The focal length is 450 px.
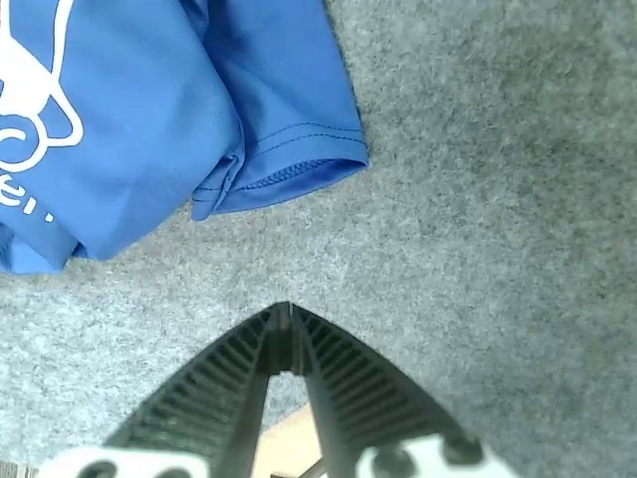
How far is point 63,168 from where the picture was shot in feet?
0.594

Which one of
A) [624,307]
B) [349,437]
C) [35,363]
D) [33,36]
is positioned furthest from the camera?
[35,363]

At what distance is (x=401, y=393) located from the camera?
0.087 metres

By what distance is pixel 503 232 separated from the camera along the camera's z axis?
220 mm

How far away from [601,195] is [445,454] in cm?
19.2

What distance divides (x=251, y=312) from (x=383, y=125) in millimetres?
115

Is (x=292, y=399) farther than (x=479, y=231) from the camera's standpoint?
Yes

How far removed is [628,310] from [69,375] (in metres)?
0.298

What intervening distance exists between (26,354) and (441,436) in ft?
0.822

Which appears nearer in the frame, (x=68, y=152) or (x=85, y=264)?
(x=68, y=152)

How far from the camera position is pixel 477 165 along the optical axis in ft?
0.697

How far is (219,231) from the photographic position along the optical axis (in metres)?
0.225

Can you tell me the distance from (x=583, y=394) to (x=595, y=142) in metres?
0.131

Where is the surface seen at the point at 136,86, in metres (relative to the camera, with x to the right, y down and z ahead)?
(-0.066, -0.056, 0.164)

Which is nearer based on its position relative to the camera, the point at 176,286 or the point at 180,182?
the point at 180,182

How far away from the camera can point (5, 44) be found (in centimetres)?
16.0

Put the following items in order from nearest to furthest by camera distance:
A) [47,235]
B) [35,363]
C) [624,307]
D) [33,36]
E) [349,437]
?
[349,437] → [33,36] → [47,235] → [624,307] → [35,363]

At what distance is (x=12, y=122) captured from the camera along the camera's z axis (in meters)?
0.174

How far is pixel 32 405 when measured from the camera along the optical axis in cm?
25.5

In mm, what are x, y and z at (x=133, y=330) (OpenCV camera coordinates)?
(-98, 48, 241)

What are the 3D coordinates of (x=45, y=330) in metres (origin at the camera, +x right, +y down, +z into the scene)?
(-0.147, 0.048, 0.243)

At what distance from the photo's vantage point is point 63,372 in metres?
0.249

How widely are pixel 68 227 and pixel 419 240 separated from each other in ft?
0.522
